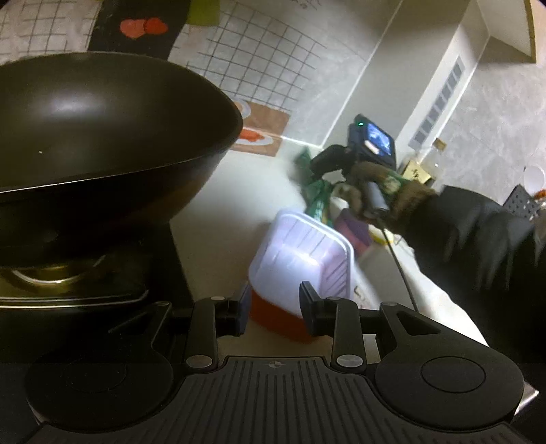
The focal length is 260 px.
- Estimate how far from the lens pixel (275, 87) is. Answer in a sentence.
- That's 52.3 centimetres.
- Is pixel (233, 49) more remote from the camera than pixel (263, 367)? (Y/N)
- Y
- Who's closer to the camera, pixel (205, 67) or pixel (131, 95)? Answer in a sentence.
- Pixel (131, 95) is the nearer one.
